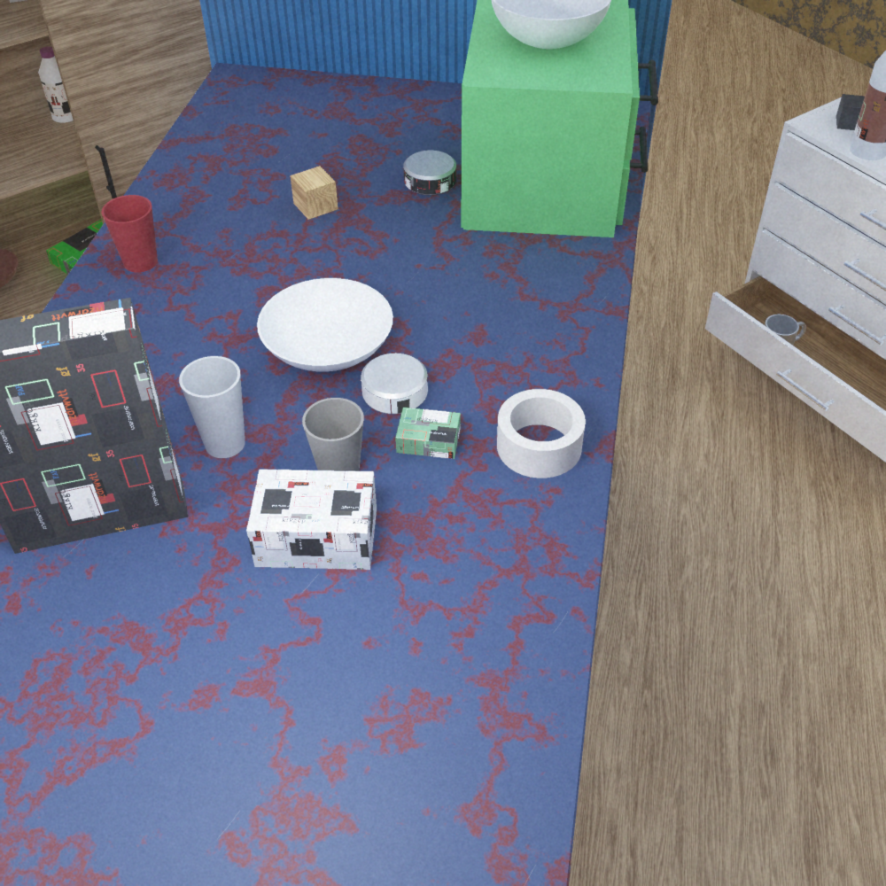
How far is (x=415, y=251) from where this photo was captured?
62.65 inches

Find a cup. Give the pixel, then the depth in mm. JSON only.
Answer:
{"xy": [332, 426], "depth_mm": 1273}

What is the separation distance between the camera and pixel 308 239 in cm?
161.4

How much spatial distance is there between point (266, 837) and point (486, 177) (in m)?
0.98

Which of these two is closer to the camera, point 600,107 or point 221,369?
point 221,369

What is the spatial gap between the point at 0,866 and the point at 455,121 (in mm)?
1366

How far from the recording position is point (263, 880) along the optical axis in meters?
0.95

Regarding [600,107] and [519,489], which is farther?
[600,107]

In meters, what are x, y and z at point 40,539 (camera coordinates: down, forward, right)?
(0.109, 1.196, -0.455)

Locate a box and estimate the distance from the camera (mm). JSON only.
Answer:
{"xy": [313, 519], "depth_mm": 1149}

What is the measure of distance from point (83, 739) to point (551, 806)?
46.1 centimetres

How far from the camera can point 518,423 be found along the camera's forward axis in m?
1.32

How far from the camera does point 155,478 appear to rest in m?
1.18

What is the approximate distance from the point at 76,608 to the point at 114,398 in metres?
0.24

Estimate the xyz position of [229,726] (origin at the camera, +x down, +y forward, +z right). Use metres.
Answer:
(0.282, 1.052, -0.212)

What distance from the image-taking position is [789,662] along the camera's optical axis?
2.12 m

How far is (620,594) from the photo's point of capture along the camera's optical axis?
223.7 centimetres

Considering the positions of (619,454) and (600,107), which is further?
(619,454)

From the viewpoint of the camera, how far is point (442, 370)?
140.8 centimetres
